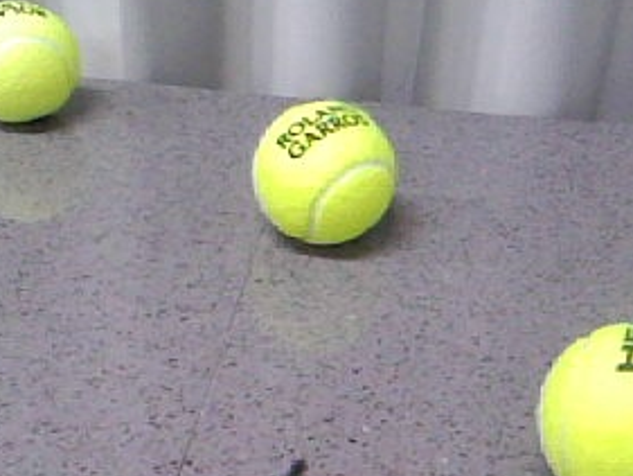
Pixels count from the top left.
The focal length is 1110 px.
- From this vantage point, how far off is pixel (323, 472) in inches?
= 15.6
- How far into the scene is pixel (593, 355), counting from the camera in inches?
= 14.6
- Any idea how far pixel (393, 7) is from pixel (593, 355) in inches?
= 14.1
